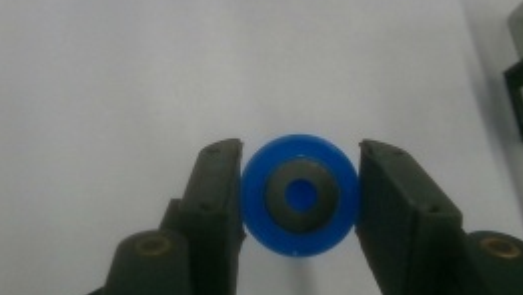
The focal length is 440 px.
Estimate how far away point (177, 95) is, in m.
0.150
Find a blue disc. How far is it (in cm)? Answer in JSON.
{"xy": [303, 149], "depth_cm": 8.7}
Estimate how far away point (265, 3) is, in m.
0.160
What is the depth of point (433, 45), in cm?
16.0
